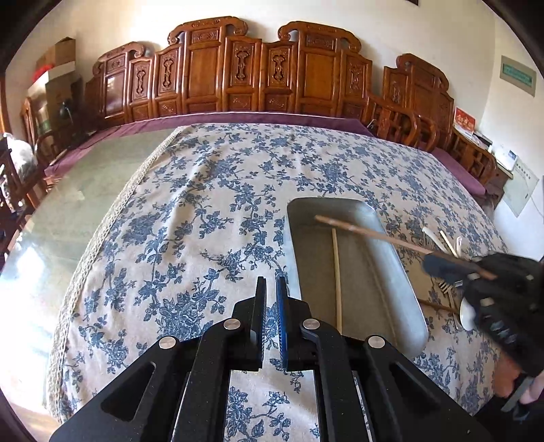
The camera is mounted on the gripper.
Which lies at the greater depth: the spot at (149, 364) or the spot at (124, 171)?
the spot at (124, 171)
What's farther from the viewpoint: the spot at (320, 224) or the spot at (134, 142)?
the spot at (134, 142)
How far is the spot at (250, 284) away from the spot at (124, 171) in inches?
16.4 in
